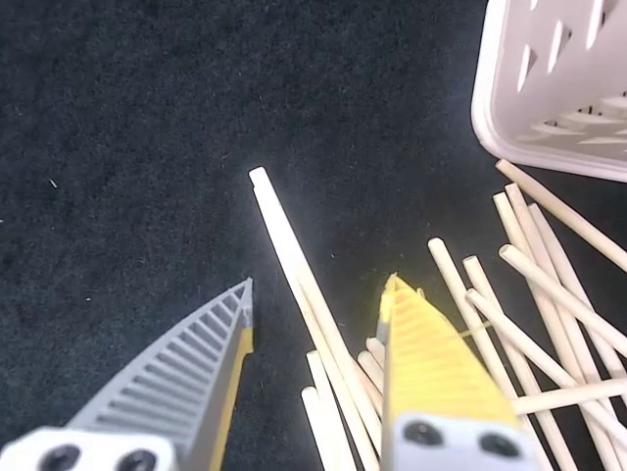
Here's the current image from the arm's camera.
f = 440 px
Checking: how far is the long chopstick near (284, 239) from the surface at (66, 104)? 9.6 cm
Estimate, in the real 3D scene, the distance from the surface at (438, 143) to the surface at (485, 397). 10.4 cm
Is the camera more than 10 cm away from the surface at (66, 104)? yes
